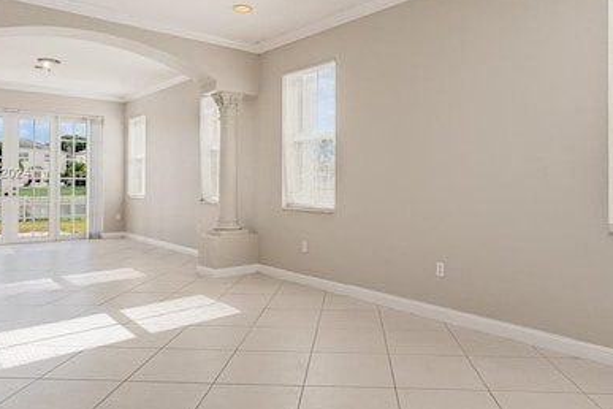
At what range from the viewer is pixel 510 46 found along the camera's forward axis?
9.85 ft

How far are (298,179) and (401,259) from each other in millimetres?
1697

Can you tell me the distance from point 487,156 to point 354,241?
1.63 m

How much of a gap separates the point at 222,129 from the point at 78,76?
3388 mm

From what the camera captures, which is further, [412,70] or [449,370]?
[412,70]

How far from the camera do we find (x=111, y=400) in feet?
7.92

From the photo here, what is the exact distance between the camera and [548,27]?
2.80m

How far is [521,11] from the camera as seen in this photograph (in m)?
2.93

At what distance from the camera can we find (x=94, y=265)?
616 cm

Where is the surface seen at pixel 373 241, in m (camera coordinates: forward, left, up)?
(4.16, -0.64, -0.34)

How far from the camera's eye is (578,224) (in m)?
2.74

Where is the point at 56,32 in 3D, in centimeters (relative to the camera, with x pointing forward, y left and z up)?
(419, 234, 163)

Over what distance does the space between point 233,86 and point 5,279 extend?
3.43 m

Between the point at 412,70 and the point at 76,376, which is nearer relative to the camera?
the point at 76,376

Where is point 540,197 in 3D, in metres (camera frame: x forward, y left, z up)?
(2.92, -1.61, 0.05)

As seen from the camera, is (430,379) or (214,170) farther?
(214,170)

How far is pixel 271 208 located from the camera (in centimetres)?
539

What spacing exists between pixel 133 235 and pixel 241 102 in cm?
441

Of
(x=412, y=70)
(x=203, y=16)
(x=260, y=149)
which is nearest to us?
(x=412, y=70)

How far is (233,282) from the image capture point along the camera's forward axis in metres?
5.09

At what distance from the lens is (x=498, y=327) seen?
10.5 feet

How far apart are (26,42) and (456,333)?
228 inches

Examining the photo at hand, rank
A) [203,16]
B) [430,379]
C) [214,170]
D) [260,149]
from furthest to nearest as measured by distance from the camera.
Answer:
1. [214,170]
2. [260,149]
3. [203,16]
4. [430,379]
